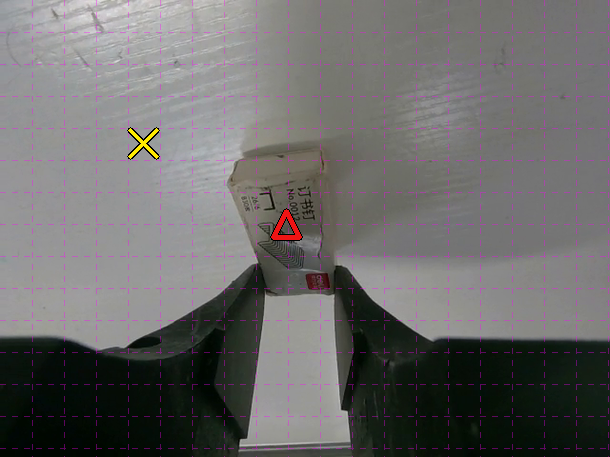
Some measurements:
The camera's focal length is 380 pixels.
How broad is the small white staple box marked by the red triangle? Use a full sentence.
The breadth of the small white staple box marked by the red triangle is about 2.9 cm.
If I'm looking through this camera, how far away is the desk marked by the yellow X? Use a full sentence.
The estimated depth of the desk marked by the yellow X from the camera is 12.9 cm.
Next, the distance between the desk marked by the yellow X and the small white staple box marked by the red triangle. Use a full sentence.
As the crow flies, the desk marked by the yellow X to the small white staple box marked by the red triangle is 5.8 cm.
